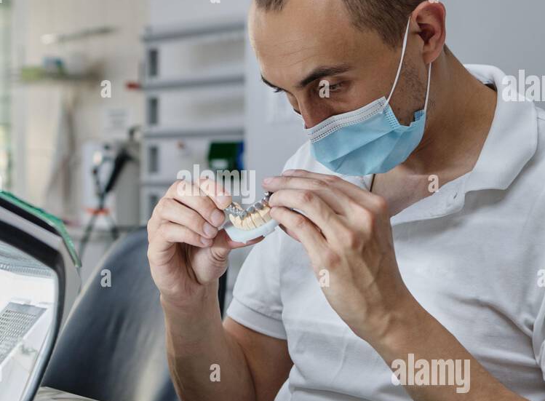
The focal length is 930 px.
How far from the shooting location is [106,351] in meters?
1.63

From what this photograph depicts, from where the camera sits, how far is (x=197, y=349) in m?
1.39

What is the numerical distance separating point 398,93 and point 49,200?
14.1ft

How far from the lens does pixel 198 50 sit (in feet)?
13.1

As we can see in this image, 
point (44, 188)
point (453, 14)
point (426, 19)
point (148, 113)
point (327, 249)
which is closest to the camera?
point (327, 249)

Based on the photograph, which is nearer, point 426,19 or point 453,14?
point 426,19

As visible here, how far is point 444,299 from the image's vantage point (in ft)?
4.22

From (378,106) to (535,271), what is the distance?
0.31 m

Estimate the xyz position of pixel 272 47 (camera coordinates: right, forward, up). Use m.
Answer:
(0.00, 1.28, 0.21)

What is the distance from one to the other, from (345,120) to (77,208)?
4032 millimetres

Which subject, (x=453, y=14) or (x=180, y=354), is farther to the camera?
(x=453, y=14)

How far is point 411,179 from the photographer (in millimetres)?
1422

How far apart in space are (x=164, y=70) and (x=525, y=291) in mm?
3104

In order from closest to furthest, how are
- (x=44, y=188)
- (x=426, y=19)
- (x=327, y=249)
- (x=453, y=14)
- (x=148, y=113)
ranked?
(x=327, y=249) → (x=426, y=19) → (x=453, y=14) → (x=148, y=113) → (x=44, y=188)

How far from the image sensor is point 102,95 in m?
4.87

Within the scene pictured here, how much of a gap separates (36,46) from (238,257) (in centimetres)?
329

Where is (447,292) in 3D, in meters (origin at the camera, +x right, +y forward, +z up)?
(0.24, 1.29, -0.13)

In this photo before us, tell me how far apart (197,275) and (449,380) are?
40 centimetres

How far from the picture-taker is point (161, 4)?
13.2 feet

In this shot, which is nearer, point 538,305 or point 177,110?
point 538,305

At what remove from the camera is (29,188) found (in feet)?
18.3

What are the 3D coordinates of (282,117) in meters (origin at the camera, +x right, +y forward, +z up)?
(0.03, 2.67, 0.24)

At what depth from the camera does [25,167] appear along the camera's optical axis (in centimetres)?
565
